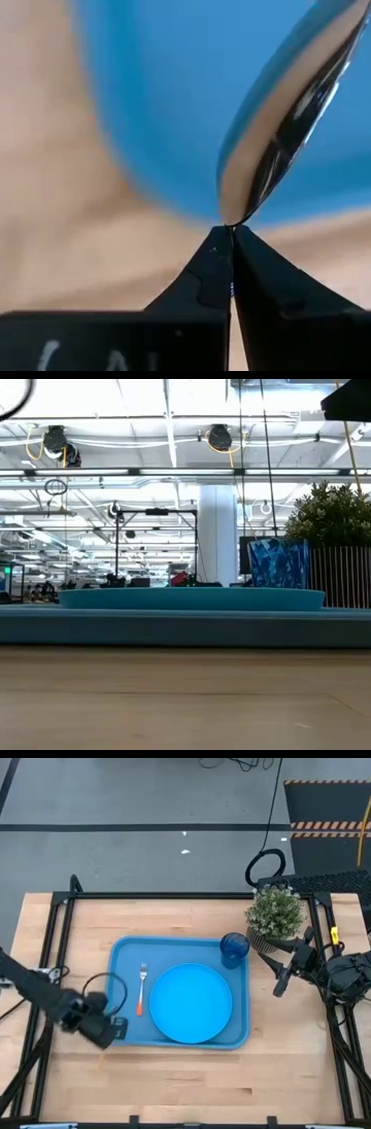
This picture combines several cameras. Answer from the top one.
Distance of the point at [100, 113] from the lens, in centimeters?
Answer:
It's about 14.8 centimeters away.
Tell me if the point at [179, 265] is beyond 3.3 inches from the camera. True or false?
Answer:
True
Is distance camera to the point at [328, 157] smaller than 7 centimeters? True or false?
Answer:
False
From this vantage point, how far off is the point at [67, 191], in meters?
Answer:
Approximately 0.157 meters.
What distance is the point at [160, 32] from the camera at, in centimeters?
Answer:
Around 14.1 centimeters.
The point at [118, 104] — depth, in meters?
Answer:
Around 0.147 meters.
